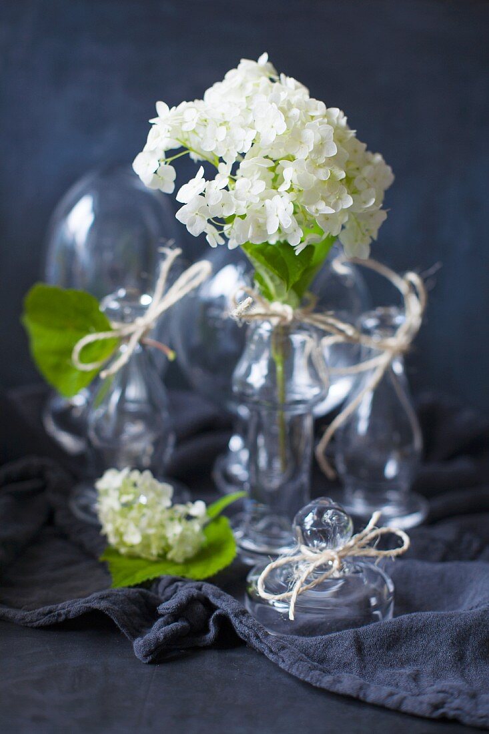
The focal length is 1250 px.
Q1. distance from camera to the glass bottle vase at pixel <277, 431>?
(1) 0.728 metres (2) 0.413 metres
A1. 1

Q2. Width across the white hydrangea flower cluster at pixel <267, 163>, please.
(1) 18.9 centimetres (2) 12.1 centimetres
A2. 2

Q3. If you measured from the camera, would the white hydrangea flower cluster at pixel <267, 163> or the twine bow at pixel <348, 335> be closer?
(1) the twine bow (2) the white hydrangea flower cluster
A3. 2

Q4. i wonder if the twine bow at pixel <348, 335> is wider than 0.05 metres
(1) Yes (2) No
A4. 1

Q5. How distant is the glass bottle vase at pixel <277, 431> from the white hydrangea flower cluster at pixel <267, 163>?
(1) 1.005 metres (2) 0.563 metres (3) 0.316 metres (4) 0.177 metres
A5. 4

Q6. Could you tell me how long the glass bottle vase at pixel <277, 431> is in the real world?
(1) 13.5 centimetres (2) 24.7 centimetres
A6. 1

